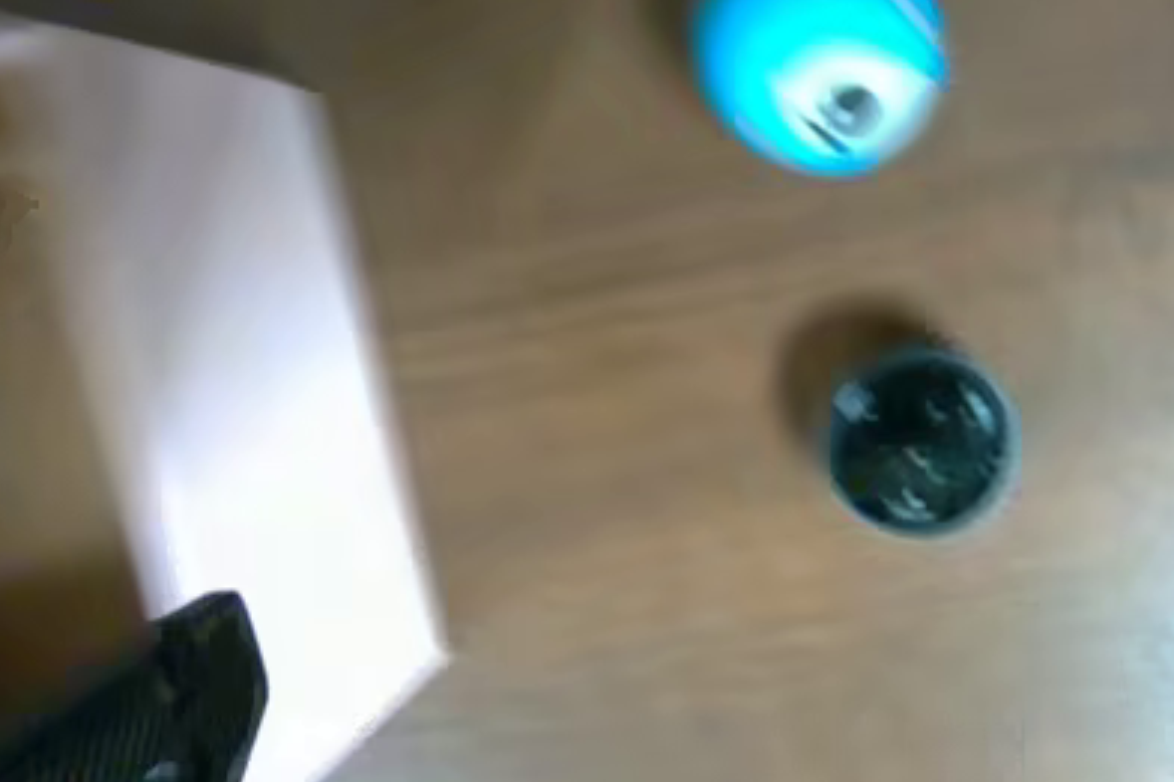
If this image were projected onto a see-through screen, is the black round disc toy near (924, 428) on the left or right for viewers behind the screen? Left
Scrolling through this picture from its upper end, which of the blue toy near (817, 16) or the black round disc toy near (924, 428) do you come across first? The blue toy
